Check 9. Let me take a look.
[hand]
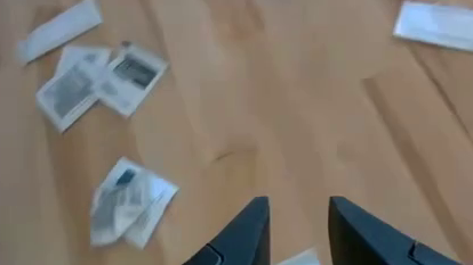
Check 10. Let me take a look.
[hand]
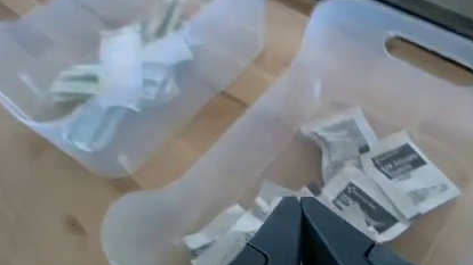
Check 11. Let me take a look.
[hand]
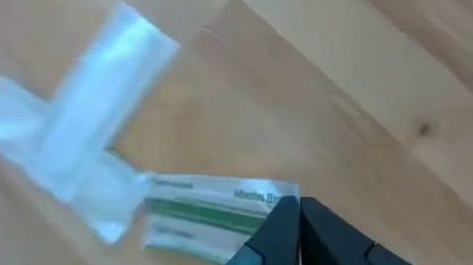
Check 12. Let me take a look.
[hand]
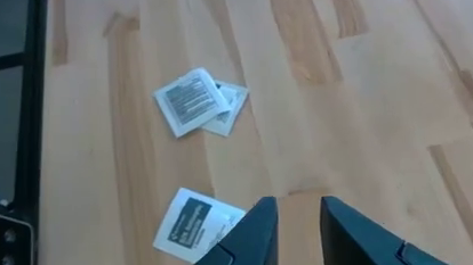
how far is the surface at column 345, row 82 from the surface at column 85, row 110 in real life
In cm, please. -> 23.5
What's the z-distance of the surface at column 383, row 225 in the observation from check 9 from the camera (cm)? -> 8.1
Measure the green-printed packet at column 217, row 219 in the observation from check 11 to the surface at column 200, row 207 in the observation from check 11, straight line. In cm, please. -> 0.9
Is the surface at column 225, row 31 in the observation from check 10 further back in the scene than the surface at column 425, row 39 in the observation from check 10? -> yes
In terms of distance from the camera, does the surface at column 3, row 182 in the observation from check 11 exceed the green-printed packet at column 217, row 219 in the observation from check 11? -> yes
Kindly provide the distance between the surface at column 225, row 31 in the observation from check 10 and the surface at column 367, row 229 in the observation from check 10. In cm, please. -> 16.1
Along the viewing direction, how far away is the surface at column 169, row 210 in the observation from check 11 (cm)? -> 16.4
